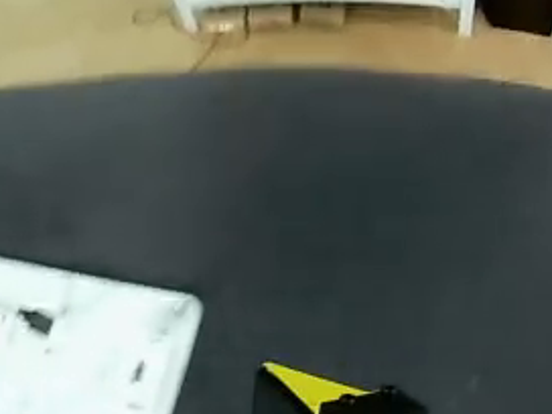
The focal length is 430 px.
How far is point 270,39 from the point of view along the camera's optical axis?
4.929 feet

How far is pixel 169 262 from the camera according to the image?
0.292m

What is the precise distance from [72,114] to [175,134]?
0.128 meters

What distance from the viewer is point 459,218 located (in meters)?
0.284

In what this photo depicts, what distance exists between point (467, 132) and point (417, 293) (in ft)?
0.458

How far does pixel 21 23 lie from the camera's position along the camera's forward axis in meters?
1.885

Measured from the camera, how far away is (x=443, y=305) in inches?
10.04

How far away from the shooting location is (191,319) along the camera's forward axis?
26.3 centimetres

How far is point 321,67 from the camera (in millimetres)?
374

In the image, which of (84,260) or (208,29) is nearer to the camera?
(84,260)

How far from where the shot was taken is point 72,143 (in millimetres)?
370

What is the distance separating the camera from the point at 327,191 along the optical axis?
1.008ft

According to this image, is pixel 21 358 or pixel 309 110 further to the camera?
pixel 309 110

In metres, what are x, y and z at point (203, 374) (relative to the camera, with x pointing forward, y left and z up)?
(0.248, 0.040, -0.103)

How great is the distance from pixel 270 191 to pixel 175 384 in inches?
5.85

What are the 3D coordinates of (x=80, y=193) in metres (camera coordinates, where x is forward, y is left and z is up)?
(0.335, 0.164, 0.012)

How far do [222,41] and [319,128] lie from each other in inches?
52.33

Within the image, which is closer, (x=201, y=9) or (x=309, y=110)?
(x=309, y=110)

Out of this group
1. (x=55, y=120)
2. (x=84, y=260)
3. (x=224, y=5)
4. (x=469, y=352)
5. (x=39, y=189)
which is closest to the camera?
(x=469, y=352)

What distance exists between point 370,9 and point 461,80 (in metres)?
1.358

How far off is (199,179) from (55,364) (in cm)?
17.4

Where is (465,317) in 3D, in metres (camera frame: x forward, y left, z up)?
(0.249, -0.126, -0.065)

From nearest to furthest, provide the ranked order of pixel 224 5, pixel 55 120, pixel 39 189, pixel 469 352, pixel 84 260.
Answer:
1. pixel 469 352
2. pixel 84 260
3. pixel 39 189
4. pixel 55 120
5. pixel 224 5
